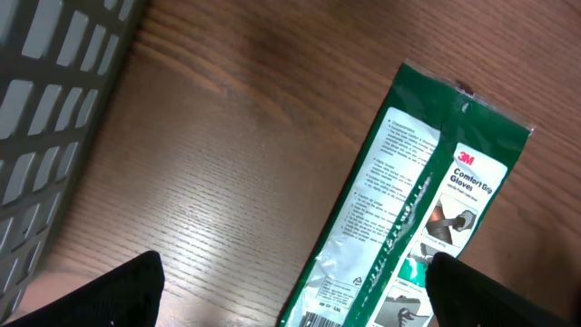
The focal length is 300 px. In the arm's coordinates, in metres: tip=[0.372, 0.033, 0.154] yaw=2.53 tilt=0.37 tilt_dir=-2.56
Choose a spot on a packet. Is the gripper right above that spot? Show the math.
Packet: at (442, 146)
Where the gripper would land: (265, 182)
Gap right in the picture: about 0.156 m
Gap up in the picture: about 0.032 m
Picture right, in the arm's axes = (cos(yaw), sin(yaw)) = (cos(2.53), sin(2.53)) = (-0.819, 0.574)
Picture up, in the arm's axes = (-sin(yaw), cos(yaw)) = (-0.574, -0.819)
Move = gap right * picture right + gap up * picture up = 0.156 * (-0.819, 0.574) + 0.032 * (-0.574, -0.819) = (-0.146, 0.063) m
Target = tip + move = (0.372, 0.033) + (-0.146, 0.063) = (0.226, 0.096) m
Length of the move = sqrt((-0.146)^2 + 0.063^2) = 0.159 m
Lined up (within 0.02 m)? 0.159 >= 0.02, so no
